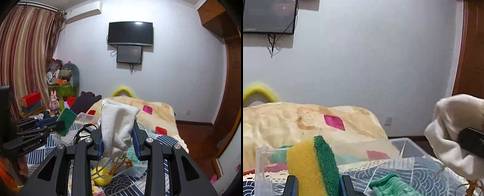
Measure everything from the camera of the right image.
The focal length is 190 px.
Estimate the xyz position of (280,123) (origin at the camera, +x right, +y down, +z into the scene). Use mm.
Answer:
(-296, 86, 628)

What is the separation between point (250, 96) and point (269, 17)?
0.615 metres

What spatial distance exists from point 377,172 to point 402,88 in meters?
1.683

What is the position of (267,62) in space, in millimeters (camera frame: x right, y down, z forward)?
(-703, -295, 1288)

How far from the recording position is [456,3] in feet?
6.721

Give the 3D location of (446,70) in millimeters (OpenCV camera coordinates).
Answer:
(1052, -369, 2214)

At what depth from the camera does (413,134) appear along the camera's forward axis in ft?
7.404

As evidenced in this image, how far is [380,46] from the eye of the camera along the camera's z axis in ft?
5.571

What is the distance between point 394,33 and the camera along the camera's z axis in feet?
5.669

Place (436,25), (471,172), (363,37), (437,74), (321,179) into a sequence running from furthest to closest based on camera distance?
(437,74), (436,25), (363,37), (471,172), (321,179)

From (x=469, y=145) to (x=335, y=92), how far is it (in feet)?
4.993

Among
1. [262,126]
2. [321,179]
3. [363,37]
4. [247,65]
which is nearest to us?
[321,179]

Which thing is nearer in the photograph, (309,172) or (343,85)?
(309,172)

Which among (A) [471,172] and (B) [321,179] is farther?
(A) [471,172]

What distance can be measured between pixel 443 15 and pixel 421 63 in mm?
699

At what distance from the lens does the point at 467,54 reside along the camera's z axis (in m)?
2.020

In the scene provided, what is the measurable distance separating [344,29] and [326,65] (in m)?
0.343

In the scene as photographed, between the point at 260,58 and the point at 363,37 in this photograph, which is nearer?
the point at 260,58

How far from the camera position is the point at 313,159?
0.113 meters

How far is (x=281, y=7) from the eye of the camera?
1.163 metres

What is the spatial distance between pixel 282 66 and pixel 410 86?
50.80 inches

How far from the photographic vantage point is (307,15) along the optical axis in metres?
1.338

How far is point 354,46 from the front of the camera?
5.203 feet
